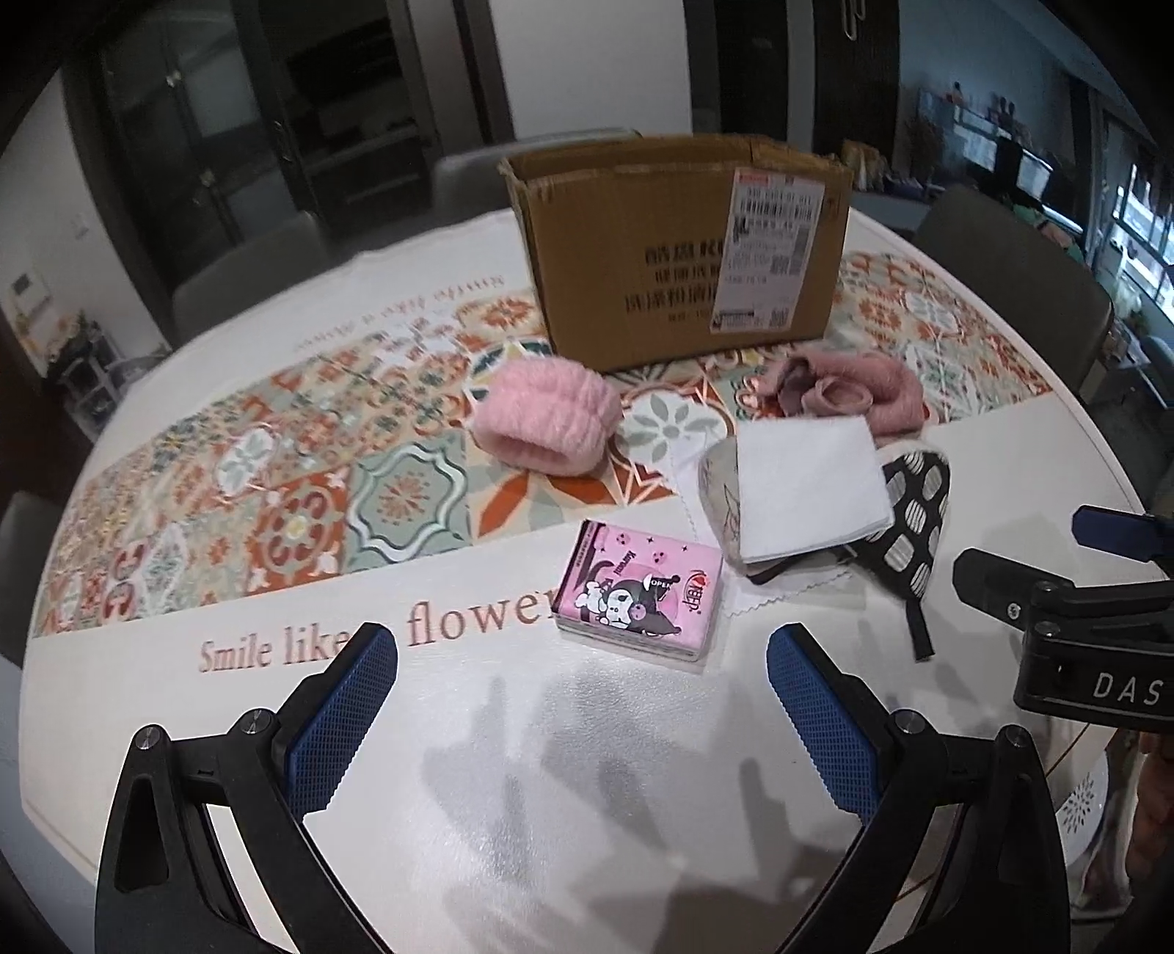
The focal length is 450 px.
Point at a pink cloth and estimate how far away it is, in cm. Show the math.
Position in the image: (548, 415)
Edge pixels: (489, 387), (605, 444)
Apparent size = √((605 - 489)² + (444 - 387)²) = 129 px
Actual size ≈ 7.3 cm
Distance = focal length × actual size / apparent size = 450 × 7.3 / 129 = 25.5 cm
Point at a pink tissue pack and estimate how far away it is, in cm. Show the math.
Position in the image: (633, 588)
Edge pixels: (564, 573), (715, 606)
Apparent size = √((715 - 564)² + (606 - 573)²) = 155 px
Actual size ≈ 7.1 cm
Distance = focal length × actual size / apparent size = 450 × 7.1 / 155 = 20.6 cm
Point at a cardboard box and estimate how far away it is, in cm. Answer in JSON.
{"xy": [625, 223], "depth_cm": 23.2}
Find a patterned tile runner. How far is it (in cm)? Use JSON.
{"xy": [348, 461], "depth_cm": 31.1}
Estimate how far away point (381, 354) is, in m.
0.40
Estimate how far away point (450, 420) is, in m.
0.32
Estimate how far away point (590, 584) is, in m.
0.20
